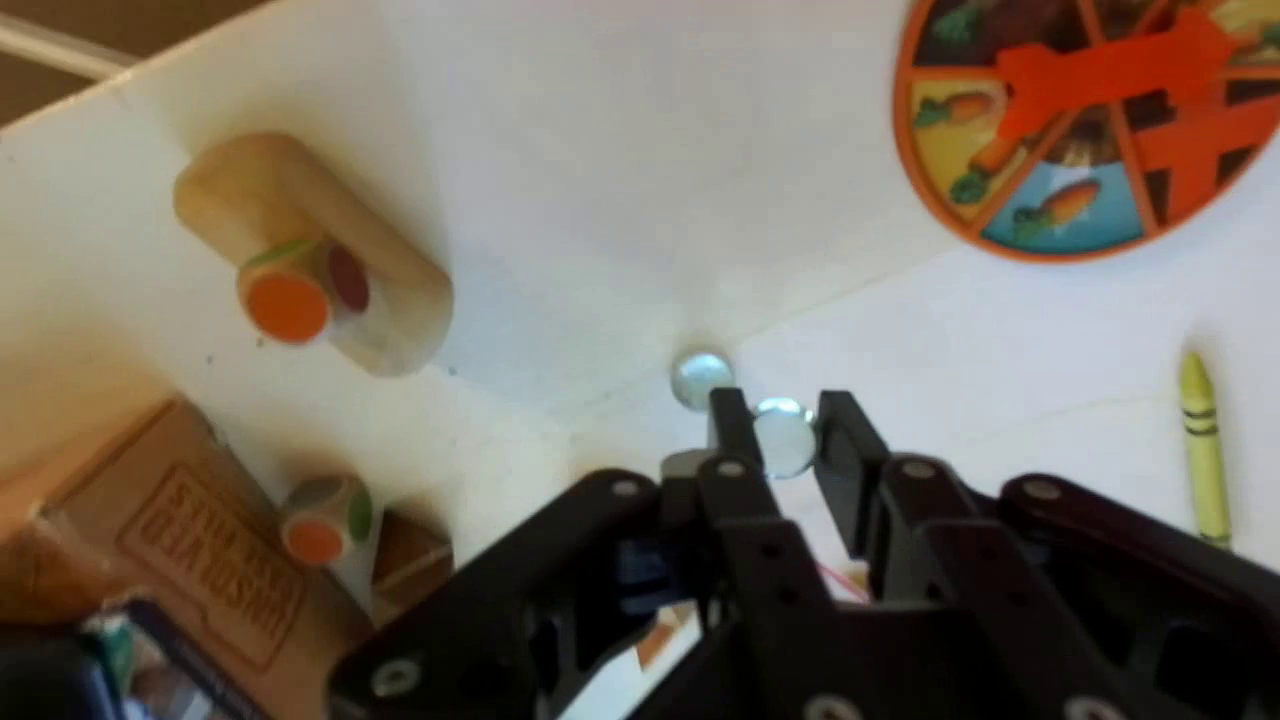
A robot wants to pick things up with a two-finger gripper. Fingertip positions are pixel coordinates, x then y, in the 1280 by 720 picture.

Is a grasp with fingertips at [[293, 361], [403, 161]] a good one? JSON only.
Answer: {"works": true}

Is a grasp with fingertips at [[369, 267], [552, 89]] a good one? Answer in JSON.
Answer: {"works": false, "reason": "finger_hits_object"}

